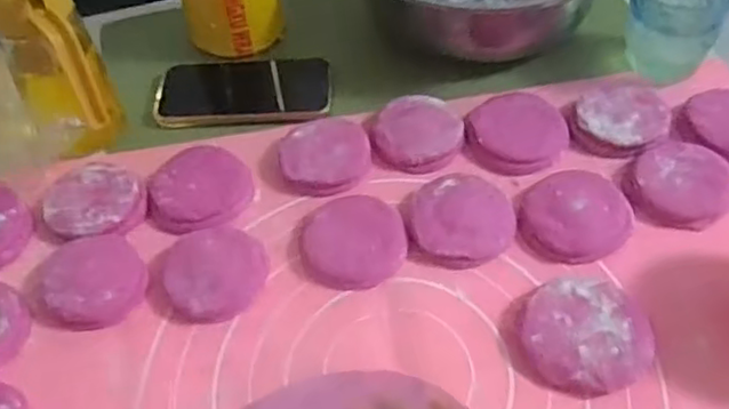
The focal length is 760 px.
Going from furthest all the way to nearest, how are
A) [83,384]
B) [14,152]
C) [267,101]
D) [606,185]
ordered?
1. [267,101]
2. [14,152]
3. [606,185]
4. [83,384]

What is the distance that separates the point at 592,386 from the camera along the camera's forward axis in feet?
1.60

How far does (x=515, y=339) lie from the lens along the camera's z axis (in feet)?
1.71

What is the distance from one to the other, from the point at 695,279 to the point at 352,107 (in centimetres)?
39.8

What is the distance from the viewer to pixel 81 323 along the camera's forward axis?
21.26 inches

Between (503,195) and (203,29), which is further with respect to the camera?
(203,29)

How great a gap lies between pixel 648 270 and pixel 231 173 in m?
0.33

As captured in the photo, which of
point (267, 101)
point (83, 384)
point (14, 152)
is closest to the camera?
point (83, 384)

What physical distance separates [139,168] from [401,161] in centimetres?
21.7

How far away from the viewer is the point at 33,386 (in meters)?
0.51

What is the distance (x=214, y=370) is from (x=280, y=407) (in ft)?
0.19

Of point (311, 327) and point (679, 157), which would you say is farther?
point (679, 157)

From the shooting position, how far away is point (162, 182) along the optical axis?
2.019 ft

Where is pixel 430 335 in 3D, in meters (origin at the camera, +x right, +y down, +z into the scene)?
(0.046, 0.092, 0.534)

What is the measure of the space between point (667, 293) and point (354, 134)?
0.27 metres

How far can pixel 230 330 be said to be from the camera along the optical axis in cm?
54.4

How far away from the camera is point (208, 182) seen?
614 millimetres

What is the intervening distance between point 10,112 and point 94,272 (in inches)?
7.43

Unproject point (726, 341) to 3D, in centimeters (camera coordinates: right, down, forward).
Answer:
(24.5, 9.2, 51.1)

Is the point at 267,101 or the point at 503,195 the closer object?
the point at 503,195

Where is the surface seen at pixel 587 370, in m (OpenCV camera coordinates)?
(0.146, 0.108, 0.492)

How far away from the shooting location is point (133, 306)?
1.816ft

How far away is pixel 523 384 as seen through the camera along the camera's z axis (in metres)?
0.50
